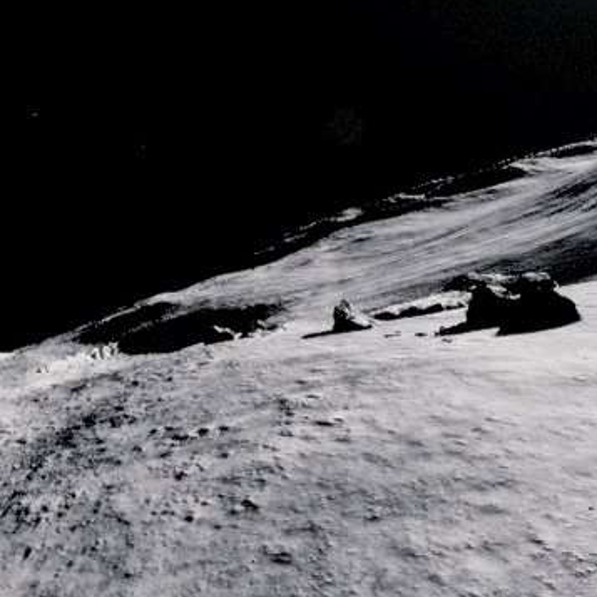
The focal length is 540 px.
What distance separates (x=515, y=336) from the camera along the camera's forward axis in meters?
28.9

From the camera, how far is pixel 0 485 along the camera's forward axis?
25124mm

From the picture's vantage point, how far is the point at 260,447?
18.1 metres

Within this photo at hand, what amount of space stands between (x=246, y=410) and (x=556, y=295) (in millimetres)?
20152

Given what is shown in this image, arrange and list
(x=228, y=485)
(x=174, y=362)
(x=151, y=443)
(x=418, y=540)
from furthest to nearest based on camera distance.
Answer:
(x=174, y=362) > (x=151, y=443) > (x=228, y=485) > (x=418, y=540)

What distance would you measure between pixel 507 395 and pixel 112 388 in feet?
110

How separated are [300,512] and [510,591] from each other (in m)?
5.28

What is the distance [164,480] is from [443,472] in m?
9.24

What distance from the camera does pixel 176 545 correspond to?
1314cm

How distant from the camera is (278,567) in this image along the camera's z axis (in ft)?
36.0

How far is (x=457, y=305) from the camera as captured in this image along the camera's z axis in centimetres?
5290

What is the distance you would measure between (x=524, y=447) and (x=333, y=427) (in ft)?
21.0

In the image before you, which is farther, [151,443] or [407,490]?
[151,443]

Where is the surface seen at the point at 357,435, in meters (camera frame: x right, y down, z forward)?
(1.67, 3.99, 16.73)

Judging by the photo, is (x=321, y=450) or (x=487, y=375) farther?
(x=487, y=375)

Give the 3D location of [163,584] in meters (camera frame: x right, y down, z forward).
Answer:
(-2.81, 5.75, 11.64)

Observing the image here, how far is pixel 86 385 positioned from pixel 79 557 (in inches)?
1546

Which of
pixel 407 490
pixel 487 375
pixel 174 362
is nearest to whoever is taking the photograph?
pixel 407 490

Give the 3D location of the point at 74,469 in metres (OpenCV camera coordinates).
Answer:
(-9.56, 7.13, 23.31)

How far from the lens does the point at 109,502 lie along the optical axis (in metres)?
17.6

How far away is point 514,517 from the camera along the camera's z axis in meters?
10.4

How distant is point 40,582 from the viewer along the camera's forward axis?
1357 cm

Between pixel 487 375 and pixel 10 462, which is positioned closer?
pixel 487 375
